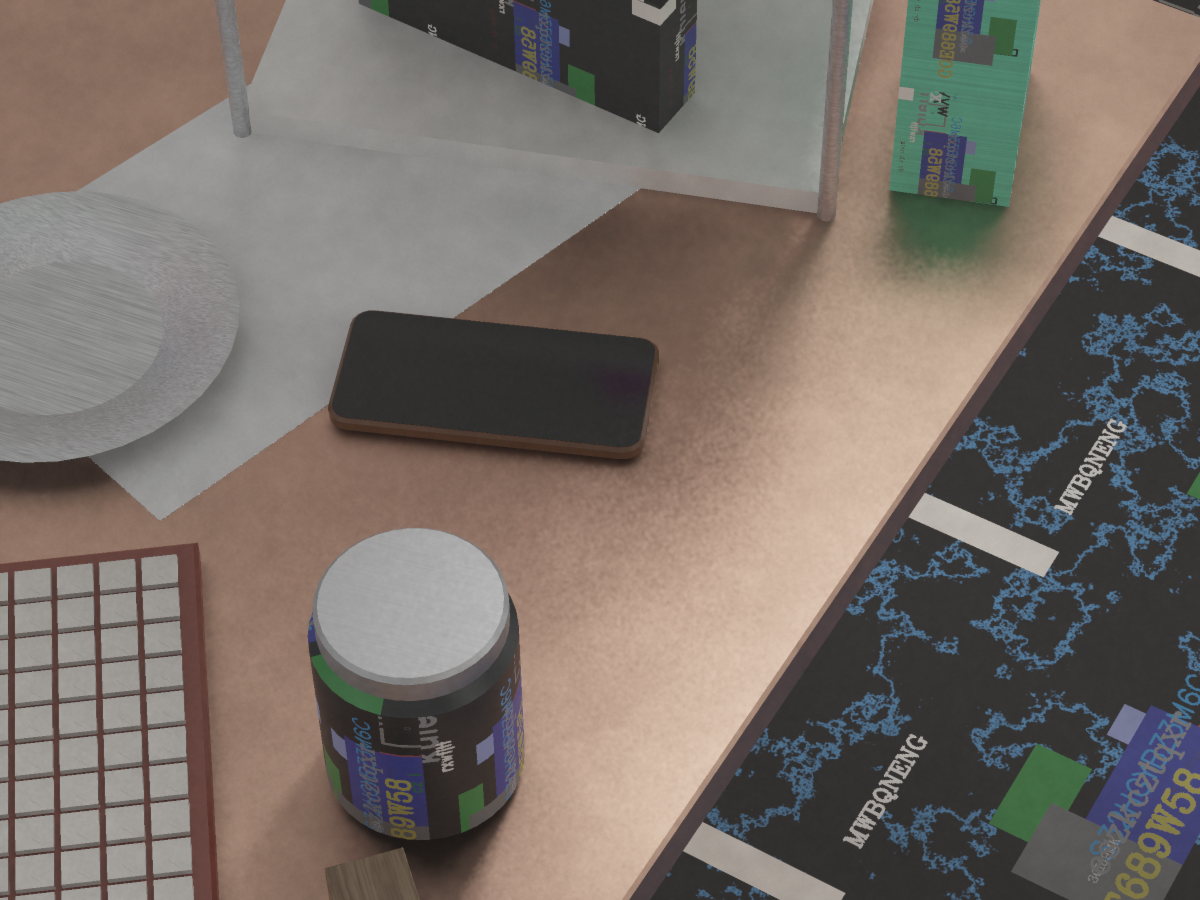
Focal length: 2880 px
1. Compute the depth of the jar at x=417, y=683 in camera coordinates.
1.14 meters.
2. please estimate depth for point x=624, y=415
1.37 meters.
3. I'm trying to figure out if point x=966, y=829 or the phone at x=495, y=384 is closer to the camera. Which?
The phone at x=495, y=384.
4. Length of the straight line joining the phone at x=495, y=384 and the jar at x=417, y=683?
0.27 meters.
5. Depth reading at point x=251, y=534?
1.34 meters.
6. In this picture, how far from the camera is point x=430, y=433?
1.37 meters.
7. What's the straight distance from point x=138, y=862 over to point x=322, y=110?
0.46 meters.
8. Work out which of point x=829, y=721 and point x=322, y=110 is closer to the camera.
Point x=322, y=110.
